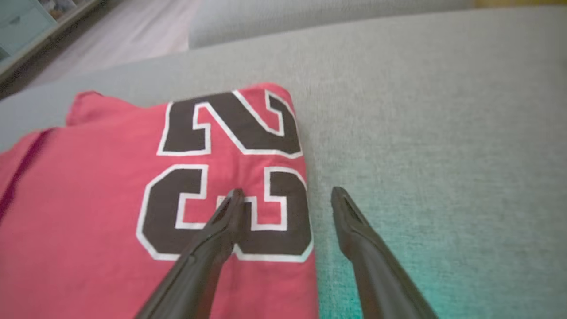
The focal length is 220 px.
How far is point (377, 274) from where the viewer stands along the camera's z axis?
0.211 ft

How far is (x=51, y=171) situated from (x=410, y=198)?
208 mm

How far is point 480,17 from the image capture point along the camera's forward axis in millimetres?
187

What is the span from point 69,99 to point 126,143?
0.237m

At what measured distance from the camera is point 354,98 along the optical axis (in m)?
0.150

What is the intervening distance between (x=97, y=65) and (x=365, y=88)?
6.086ft

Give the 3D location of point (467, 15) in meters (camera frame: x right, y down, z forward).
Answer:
(0.171, -0.150, 0.192)

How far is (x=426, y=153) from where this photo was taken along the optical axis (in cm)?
11.7

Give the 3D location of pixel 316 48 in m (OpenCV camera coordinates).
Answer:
(0.030, -0.118, 0.200)

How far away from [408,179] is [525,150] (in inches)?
2.50

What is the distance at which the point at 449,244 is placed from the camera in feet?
0.307

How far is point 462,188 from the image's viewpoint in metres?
0.104

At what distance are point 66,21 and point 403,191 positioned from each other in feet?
8.518

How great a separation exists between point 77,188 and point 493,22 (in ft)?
1.111

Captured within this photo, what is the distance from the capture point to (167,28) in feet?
4.615

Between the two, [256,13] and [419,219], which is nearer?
[419,219]

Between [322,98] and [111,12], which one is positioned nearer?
[322,98]

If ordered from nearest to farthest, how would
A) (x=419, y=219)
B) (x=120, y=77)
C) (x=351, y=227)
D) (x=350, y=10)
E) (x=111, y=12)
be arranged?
(x=351, y=227), (x=419, y=219), (x=120, y=77), (x=350, y=10), (x=111, y=12)

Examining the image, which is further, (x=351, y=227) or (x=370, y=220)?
(x=370, y=220)

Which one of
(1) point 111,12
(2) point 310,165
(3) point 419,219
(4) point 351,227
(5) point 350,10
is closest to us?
(4) point 351,227

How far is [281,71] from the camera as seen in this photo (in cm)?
18.8

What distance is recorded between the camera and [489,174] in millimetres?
105

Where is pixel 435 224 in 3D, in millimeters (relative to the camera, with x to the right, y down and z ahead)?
(70, 22, 99)
